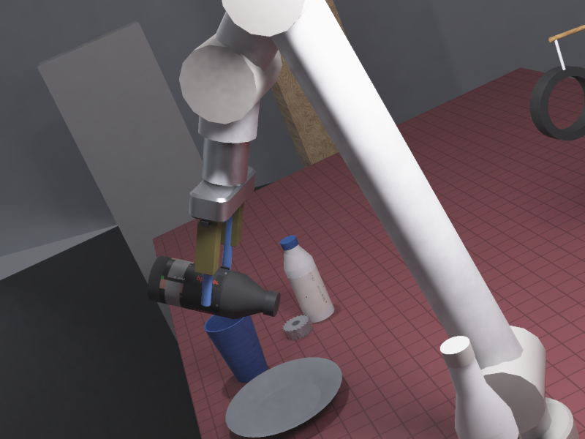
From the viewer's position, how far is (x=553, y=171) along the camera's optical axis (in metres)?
1.710

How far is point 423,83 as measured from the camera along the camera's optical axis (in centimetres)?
467.5

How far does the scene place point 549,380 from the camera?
1124 mm

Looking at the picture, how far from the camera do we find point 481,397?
85.2 cm

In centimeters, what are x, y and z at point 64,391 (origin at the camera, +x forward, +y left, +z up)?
(369.3, 97.5, -73.4)

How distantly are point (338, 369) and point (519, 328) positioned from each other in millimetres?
375

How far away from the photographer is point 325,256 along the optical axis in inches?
69.75

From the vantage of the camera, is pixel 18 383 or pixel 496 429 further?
pixel 18 383

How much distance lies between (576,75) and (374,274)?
22.72 inches

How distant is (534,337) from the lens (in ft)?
3.285

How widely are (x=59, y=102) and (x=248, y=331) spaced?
1984mm

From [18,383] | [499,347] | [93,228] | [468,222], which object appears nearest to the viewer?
[499,347]

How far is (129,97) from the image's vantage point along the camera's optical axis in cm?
317.3

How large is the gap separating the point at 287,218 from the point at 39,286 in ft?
11.393

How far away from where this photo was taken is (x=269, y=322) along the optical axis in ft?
5.239

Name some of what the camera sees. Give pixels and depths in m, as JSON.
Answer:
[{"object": "plate", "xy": [284, 397], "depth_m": 1.331}, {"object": "cup", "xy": [238, 345], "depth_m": 1.392}]

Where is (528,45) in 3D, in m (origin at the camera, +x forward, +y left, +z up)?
(4.425, -1.209, 0.890)

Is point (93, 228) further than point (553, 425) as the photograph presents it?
Yes
